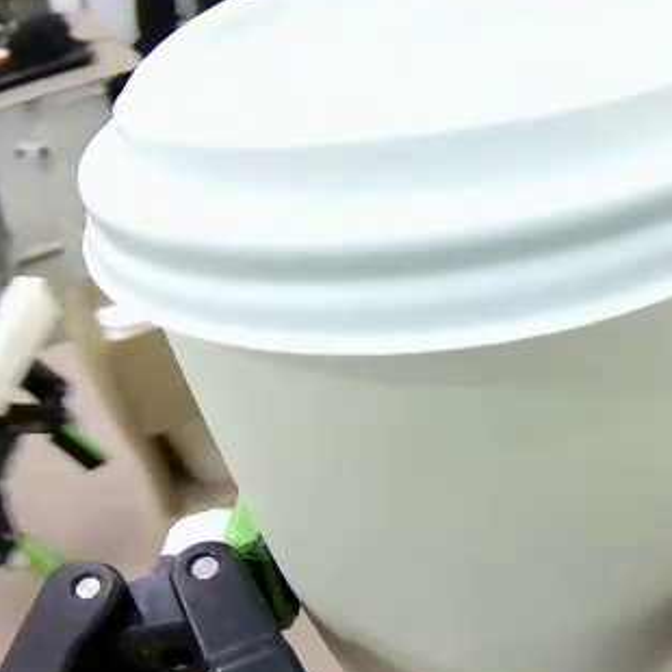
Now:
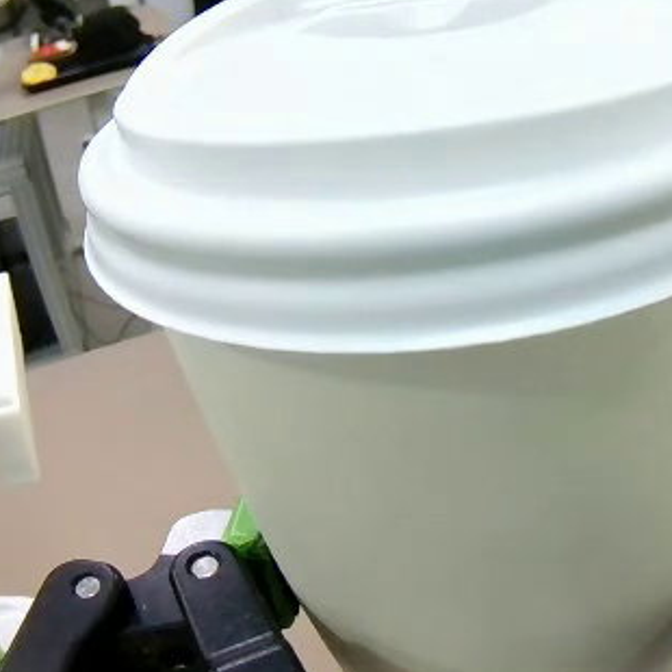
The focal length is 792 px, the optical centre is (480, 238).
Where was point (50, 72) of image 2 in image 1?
out of view
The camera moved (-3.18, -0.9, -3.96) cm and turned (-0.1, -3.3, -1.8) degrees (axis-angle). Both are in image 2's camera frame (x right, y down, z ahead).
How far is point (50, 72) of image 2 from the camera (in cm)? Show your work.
Match in image 1: out of view, so can't triangulate
Depth by eye ~ 179.3 cm
